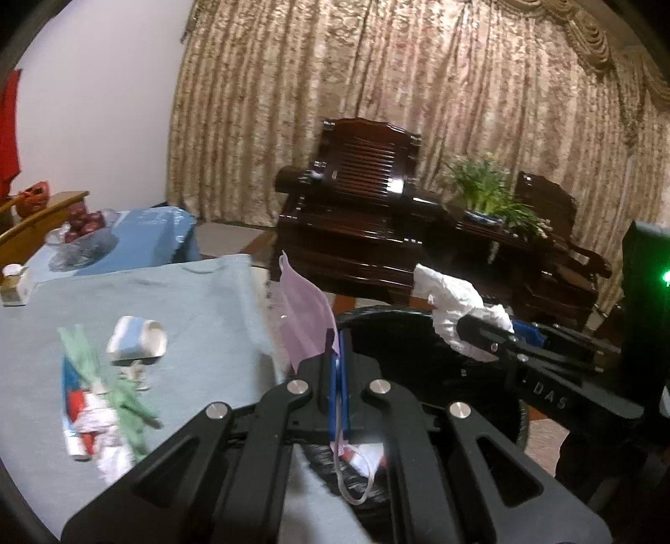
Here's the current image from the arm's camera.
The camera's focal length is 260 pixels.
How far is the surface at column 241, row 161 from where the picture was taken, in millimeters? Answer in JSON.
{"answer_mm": 1949}

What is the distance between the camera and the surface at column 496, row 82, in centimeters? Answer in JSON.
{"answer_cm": 130.9}

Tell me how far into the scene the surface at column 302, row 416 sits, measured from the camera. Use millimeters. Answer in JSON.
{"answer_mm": 70}

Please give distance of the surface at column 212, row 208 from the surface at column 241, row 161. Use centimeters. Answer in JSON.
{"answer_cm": 52.3}

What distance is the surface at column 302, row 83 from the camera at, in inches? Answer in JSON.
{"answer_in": 63.3}

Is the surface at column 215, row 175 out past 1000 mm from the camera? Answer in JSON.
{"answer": true}

